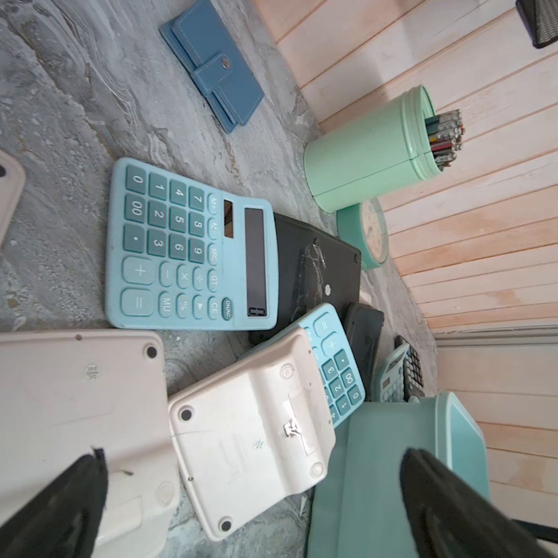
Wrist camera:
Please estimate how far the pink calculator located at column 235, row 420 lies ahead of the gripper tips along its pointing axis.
11.0 centimeters
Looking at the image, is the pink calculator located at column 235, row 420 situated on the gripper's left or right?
Left
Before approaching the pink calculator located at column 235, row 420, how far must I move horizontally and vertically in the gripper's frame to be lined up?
Left: 1.4 centimeters, down: 10.9 centimeters
